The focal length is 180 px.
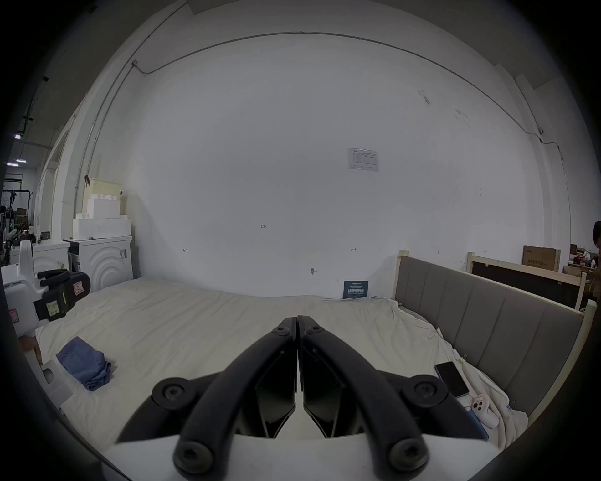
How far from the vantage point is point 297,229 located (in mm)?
1171

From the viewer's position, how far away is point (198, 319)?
704mm

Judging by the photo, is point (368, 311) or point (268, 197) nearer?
point (368, 311)

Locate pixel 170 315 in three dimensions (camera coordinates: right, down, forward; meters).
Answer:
(-0.649, 0.369, 0.680)

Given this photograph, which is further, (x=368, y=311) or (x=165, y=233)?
(x=165, y=233)

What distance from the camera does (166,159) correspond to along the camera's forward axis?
1.16 m

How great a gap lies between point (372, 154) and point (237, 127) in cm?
103.5

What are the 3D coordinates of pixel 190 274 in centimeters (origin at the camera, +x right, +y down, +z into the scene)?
(-86.9, 26.5, 121.0)

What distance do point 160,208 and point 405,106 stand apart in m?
2.28

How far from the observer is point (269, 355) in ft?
0.21

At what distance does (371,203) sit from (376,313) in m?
0.72

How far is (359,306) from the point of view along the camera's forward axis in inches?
38.74

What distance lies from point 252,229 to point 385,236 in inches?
36.25

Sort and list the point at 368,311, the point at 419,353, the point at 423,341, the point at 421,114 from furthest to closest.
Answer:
the point at 421,114 → the point at 368,311 → the point at 423,341 → the point at 419,353

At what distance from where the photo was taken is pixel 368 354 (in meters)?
0.54

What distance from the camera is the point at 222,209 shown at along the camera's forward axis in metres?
1.17

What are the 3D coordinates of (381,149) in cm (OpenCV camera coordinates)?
(59.4, -67.6, 111.4)

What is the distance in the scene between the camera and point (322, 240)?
117.1cm

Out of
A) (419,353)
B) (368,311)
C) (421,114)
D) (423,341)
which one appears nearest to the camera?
(419,353)

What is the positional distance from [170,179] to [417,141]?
2.05 meters

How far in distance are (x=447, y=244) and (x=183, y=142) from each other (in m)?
2.37

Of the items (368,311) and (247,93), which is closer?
(368,311)

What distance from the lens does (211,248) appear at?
119.3 centimetres
